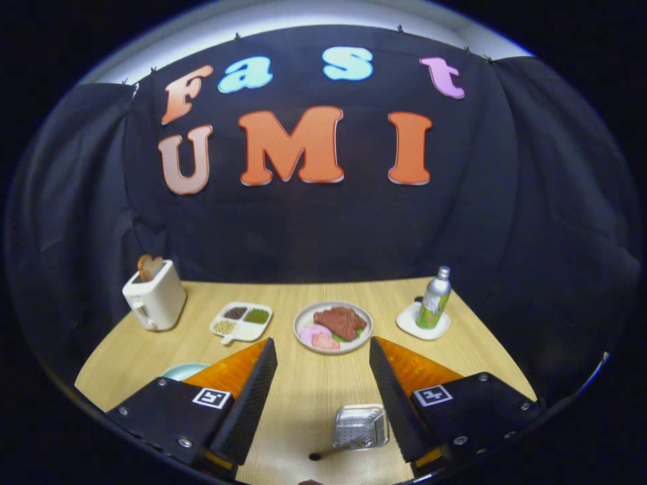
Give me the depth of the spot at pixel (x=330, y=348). approx. 0.471m
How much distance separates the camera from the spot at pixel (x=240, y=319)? approx. 0.595m
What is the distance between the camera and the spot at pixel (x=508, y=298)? approx. 0.636m
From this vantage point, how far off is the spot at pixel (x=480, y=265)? approx. 0.776m
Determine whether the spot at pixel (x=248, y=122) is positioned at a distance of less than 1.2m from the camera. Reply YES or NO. YES
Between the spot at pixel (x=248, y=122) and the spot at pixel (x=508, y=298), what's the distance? approx. 1.247m
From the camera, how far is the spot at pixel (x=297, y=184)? approx. 0.707m
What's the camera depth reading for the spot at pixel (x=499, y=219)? approx. 0.690m
